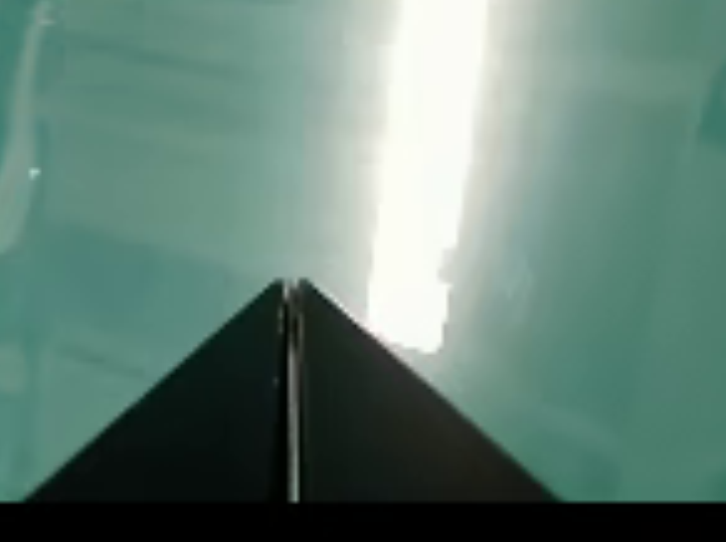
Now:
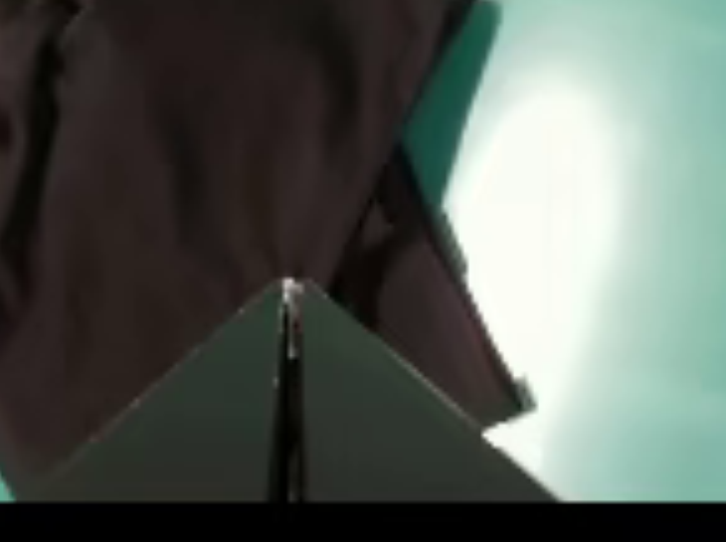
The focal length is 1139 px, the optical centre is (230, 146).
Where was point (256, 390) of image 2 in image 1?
on the gripper
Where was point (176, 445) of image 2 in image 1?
on the gripper
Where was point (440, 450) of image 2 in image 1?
on the gripper
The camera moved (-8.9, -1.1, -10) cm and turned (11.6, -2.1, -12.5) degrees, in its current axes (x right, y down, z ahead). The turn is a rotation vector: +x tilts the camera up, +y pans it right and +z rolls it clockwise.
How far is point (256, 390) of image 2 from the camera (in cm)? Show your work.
Match in image 1: it moves with the camera, so can't triangulate
Depth by eye ≈ 12.8 cm
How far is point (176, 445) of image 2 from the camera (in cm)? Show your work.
Match in image 1: it moves with the camera, so can't triangulate
Depth by eye ≈ 11.4 cm
